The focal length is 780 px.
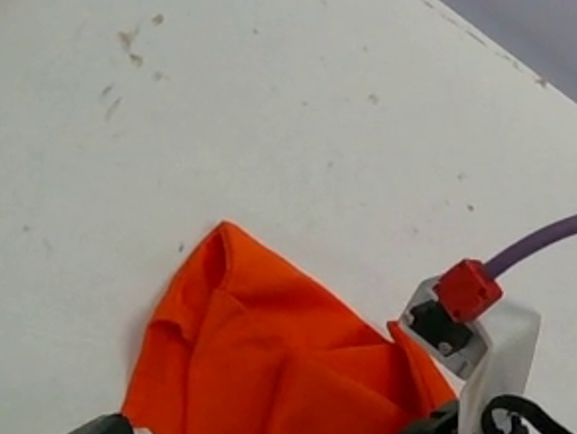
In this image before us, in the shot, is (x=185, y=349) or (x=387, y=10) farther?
(x=387, y=10)

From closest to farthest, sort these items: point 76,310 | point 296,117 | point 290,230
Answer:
point 76,310 < point 290,230 < point 296,117

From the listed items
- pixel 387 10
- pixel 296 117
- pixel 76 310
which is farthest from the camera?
pixel 387 10

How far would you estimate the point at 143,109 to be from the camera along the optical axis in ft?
1.49

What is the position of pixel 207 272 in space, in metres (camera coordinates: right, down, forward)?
(-0.042, 0.030, 0.417)

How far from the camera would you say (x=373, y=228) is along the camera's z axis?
0.51m

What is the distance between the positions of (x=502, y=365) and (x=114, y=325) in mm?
189

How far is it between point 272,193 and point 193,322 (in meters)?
0.11

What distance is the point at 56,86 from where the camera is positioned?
0.43 meters

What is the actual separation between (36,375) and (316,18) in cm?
33.5

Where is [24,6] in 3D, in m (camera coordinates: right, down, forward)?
(-0.137, -0.109, 0.445)

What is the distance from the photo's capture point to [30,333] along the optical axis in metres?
0.36

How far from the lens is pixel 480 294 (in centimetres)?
28.9

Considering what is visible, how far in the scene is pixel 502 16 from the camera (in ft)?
2.36

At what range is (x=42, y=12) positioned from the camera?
0.45m

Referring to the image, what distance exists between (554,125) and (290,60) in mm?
291

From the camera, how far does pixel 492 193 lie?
60.2 centimetres

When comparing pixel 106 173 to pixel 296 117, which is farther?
pixel 296 117

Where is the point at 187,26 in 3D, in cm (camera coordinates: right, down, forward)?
(-6.0, -11.6, 50.4)

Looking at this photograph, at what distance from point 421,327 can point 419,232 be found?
23.6 cm

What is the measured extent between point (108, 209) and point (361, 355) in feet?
0.51

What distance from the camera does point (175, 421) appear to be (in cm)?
37.2
